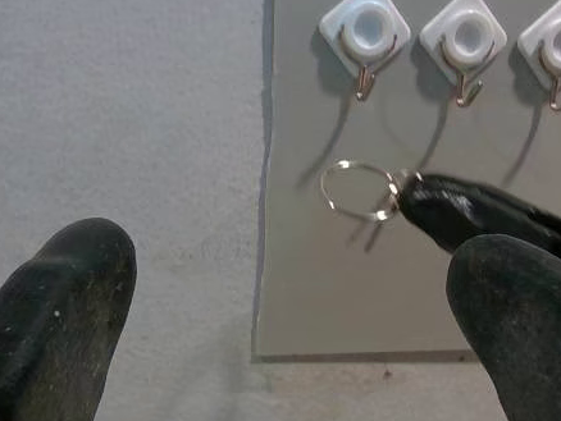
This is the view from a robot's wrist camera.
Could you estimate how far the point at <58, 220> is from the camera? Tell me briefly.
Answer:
Around 29.1 cm.
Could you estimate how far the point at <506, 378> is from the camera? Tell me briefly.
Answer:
Around 8.5 cm.
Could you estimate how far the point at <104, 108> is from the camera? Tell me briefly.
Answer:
Around 28.1 cm.
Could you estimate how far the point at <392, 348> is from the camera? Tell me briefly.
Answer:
Around 35.1 cm.
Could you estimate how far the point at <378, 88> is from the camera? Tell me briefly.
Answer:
Around 30.0 cm.
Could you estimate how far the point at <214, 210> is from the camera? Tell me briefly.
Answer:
Around 30.6 cm.
